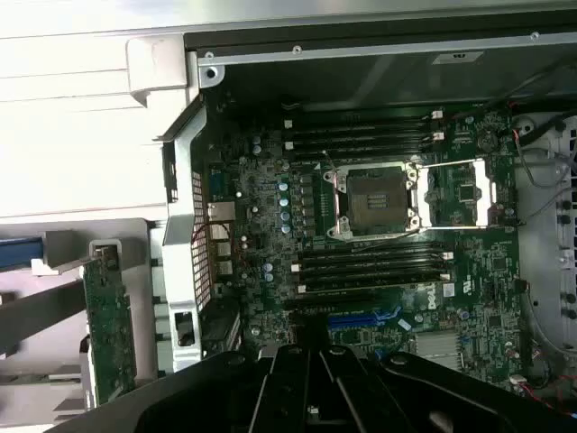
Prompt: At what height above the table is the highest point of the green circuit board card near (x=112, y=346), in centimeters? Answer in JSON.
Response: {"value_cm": 7.9}

